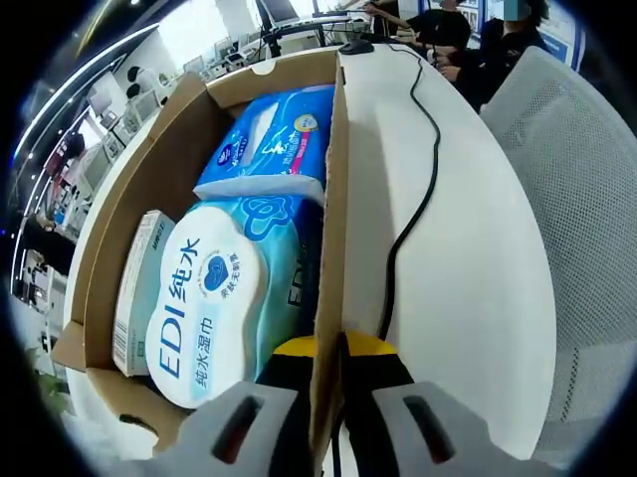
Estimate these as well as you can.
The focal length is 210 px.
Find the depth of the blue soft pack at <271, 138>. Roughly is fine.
12 cm.
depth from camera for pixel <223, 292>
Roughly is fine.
8 cm.
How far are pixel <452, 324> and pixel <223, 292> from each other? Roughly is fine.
13 cm.
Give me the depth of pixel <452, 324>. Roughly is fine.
11 cm.
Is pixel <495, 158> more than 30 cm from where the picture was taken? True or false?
False.
